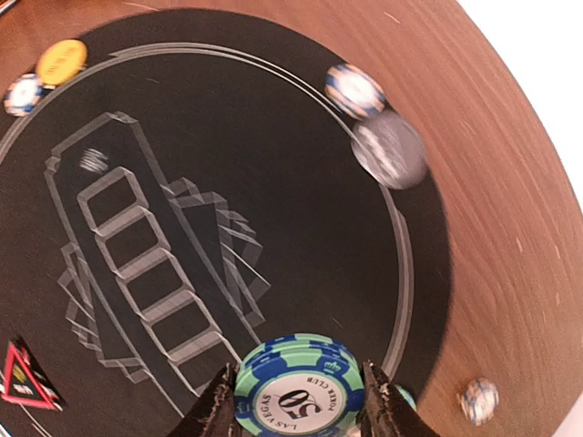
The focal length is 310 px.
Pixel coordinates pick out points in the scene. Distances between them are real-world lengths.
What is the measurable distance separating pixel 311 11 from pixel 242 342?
0.30 meters

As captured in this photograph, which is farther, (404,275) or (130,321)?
(404,275)

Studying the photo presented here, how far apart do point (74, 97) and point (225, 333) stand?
0.763 feet

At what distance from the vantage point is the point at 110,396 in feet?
0.60

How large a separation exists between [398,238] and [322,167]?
3.31 inches

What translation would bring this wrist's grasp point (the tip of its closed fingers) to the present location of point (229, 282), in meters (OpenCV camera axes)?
(-0.049, -0.008, 0.121)

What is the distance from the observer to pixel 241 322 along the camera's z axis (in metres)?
0.21

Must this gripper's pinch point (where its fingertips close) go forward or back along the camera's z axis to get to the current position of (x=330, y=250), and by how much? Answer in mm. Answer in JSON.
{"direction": "forward", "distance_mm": 138}

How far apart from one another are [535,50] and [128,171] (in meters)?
0.47

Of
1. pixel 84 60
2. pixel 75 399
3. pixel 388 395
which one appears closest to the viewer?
pixel 388 395

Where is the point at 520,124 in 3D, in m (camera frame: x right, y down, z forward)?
(0.271, -0.112, 0.294)

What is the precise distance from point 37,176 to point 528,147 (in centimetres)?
50.5

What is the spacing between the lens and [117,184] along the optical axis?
8.10 inches

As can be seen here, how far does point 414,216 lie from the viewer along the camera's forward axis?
246 mm

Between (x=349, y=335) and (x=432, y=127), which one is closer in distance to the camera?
(x=349, y=335)

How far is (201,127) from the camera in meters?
0.22

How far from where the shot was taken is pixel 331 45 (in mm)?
254

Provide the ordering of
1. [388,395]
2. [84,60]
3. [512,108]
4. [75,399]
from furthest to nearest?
[512,108] > [84,60] > [75,399] > [388,395]

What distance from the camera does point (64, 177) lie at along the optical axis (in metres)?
0.20

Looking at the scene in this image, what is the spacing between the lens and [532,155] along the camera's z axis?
0.29 meters

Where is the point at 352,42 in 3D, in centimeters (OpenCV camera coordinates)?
(5.4, -16.6, 25.9)

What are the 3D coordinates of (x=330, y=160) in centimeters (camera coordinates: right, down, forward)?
(2.7, -4.4, 23.8)

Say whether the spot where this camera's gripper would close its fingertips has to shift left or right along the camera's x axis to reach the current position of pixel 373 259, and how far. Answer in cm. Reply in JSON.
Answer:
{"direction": "right", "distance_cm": 5.8}

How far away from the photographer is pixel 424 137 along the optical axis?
0.26 m

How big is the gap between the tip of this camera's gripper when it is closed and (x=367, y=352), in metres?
0.15

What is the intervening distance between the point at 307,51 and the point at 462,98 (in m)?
0.17

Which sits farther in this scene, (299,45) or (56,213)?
(299,45)
